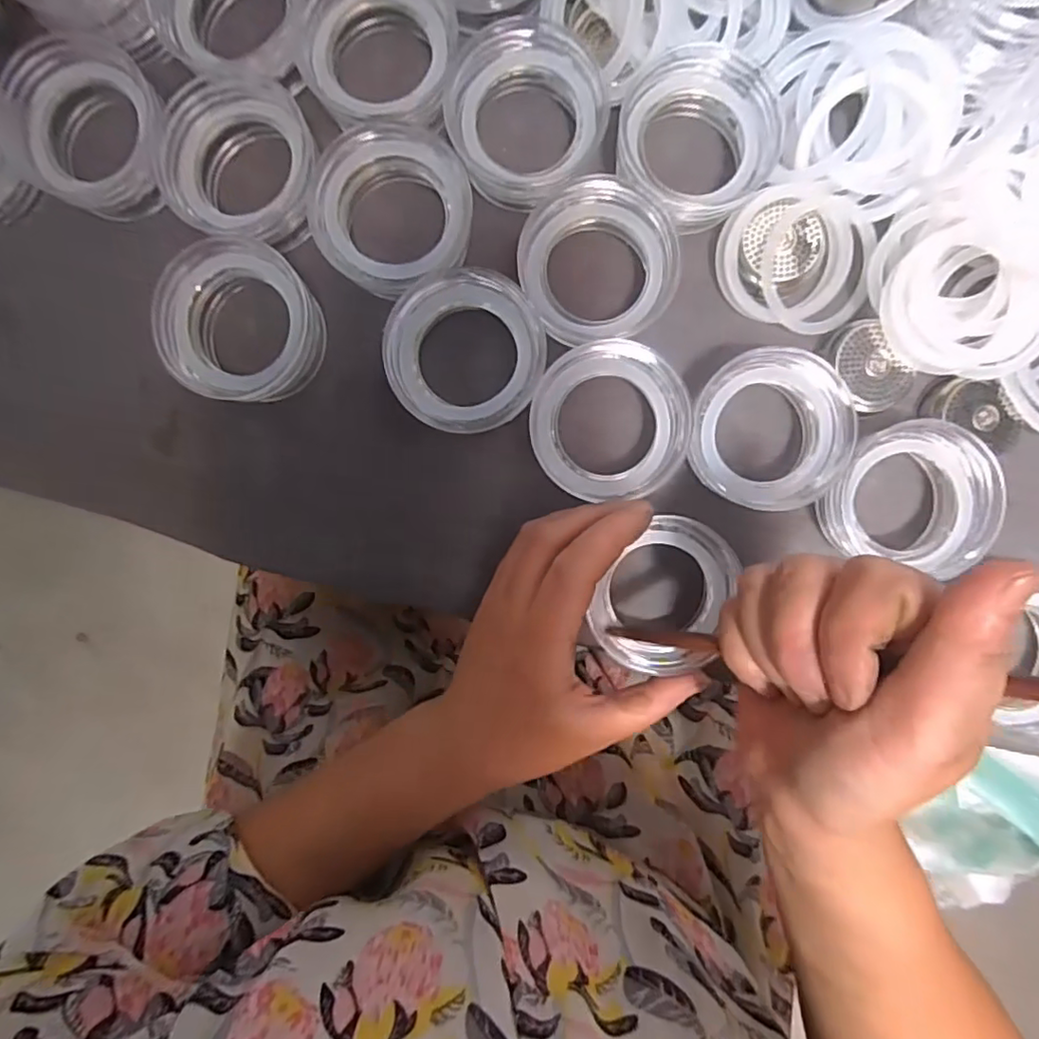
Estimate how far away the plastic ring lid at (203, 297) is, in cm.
27.7
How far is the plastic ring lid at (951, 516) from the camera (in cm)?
27.3
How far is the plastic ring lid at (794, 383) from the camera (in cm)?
27.8
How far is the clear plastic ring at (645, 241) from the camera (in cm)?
27.4
